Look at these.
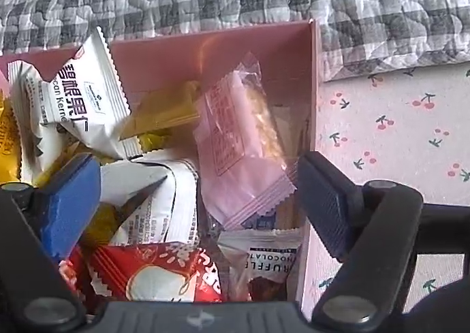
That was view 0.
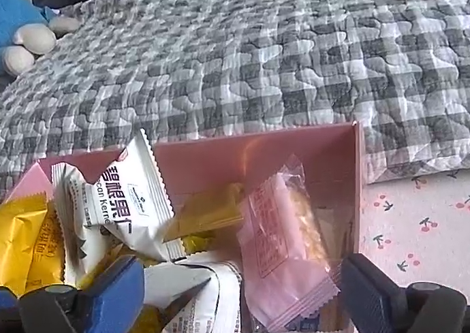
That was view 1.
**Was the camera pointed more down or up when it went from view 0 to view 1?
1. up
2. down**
1

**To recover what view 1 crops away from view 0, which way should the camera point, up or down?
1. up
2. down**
2

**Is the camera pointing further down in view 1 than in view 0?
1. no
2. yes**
1

